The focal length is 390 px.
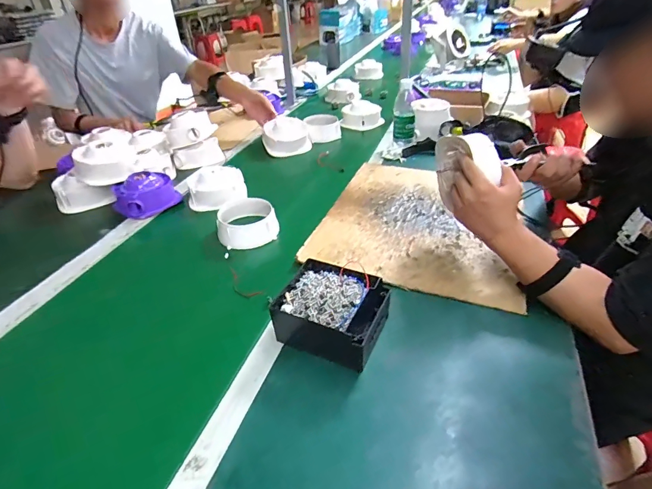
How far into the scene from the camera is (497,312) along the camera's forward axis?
0.602 meters

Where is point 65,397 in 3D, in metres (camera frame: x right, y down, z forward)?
(-0.451, 0.264, 0.666)

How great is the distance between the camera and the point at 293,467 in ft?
1.414

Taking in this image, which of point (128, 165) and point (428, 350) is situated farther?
point (128, 165)

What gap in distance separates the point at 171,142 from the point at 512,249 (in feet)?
3.002

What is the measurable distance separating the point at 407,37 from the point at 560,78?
5.224ft

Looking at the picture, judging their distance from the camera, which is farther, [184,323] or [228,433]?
[184,323]

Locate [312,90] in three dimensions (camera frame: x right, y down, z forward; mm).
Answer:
(-64, -704, 1757)

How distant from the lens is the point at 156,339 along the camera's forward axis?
780 millimetres

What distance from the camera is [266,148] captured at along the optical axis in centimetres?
117.6

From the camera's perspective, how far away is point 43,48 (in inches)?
48.61

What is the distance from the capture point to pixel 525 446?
449 mm

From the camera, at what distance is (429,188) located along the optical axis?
3.019 ft

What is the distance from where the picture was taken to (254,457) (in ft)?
1.437

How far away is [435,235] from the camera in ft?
2.545

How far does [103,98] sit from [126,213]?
2.489 feet

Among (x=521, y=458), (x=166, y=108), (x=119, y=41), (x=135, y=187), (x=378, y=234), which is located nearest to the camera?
(x=521, y=458)

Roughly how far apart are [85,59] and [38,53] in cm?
13.1

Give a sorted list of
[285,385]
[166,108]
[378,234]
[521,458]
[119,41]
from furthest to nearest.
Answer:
[166,108] > [119,41] > [378,234] > [285,385] > [521,458]

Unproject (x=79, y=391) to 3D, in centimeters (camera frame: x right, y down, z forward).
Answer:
(-43.7, 26.1, 68.2)

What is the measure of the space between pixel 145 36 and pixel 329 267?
1253 millimetres

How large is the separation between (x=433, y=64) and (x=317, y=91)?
2.509 feet
